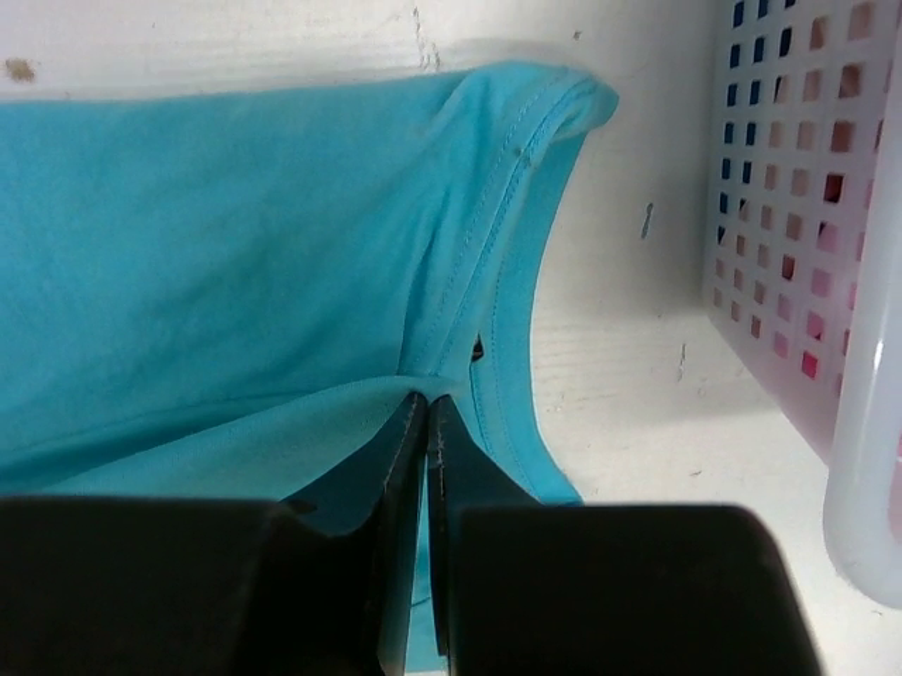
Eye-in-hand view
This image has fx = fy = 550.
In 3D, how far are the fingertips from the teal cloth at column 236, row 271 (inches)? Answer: 2.8 in
